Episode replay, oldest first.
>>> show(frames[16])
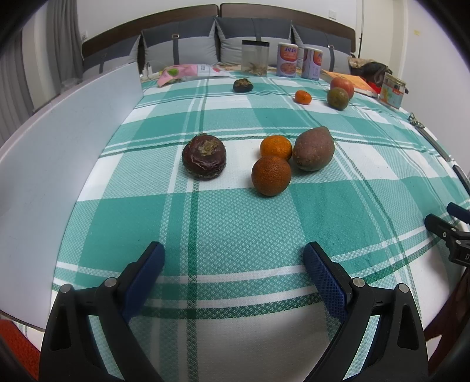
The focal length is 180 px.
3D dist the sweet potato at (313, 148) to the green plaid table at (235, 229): 9.3 centimeters
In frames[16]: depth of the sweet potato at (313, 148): 13.9 centimeters
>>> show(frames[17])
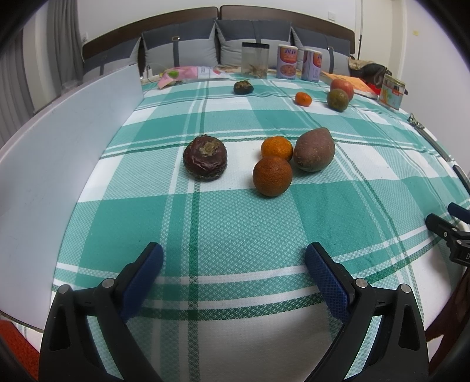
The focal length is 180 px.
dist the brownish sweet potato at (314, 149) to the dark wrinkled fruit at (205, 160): 9.3 centimeters
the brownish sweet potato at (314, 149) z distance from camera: 14.0 centimeters
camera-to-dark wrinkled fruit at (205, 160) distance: 15.0 centimeters
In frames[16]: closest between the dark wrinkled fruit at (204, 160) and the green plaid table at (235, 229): the green plaid table
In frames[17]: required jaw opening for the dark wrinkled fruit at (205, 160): 4.1 centimeters
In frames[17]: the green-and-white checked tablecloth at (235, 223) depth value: 12.8 centimeters
